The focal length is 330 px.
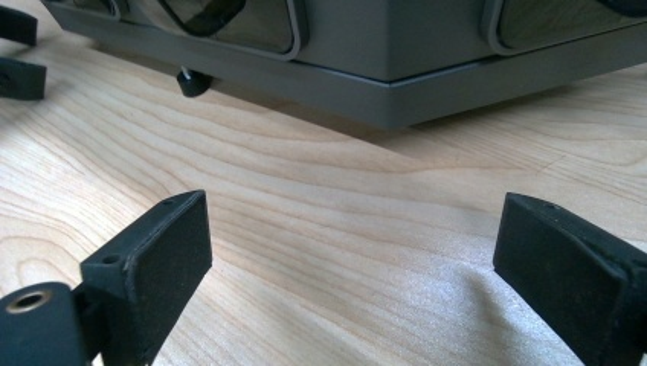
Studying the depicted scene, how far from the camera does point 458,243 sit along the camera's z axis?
116 mm

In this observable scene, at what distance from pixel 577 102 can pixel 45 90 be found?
12.25 inches

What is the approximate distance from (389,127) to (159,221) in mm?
84

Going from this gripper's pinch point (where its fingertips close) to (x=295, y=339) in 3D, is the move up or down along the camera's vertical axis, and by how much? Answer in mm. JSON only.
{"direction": "down", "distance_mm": 44}

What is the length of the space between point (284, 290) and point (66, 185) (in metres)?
0.13

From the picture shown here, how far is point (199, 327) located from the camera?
0.371 feet

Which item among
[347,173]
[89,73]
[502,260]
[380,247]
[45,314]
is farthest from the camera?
[89,73]

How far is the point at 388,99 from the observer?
0.11 metres

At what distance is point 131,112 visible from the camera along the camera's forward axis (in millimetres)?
193

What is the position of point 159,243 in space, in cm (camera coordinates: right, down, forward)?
(-3.3, 1.2, 6.7)

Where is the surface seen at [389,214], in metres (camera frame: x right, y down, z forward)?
(0.026, 0.012, 0.127)

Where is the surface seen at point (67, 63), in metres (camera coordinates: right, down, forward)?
(-0.187, -0.088, 0.241)

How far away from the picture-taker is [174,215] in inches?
2.89

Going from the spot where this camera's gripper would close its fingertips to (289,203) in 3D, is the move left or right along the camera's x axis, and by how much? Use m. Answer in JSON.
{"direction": "left", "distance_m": 0.023}

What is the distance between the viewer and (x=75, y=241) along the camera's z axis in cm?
14.3

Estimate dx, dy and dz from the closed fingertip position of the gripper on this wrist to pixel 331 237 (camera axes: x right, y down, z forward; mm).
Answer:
(-5, 14, 13)

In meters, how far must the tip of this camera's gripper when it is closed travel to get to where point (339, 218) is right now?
0.02

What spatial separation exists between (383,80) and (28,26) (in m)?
0.30

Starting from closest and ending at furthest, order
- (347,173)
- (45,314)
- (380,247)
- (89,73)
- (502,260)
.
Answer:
(45,314), (502,260), (380,247), (347,173), (89,73)

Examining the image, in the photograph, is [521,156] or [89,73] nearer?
[521,156]

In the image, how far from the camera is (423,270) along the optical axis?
0.11m

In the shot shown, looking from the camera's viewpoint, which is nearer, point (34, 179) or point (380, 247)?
point (380, 247)

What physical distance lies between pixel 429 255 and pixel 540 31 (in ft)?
0.26

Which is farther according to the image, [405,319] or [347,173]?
[347,173]

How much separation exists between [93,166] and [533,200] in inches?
7.56

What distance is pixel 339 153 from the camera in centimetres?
14.9

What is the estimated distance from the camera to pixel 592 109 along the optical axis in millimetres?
141
